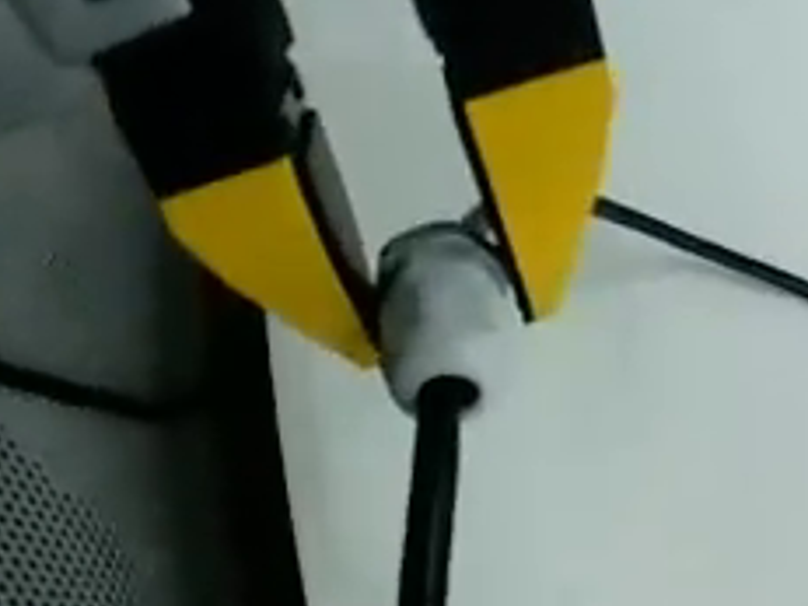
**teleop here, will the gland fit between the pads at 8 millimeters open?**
Nope

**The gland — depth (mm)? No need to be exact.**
Approximately 107 millimeters

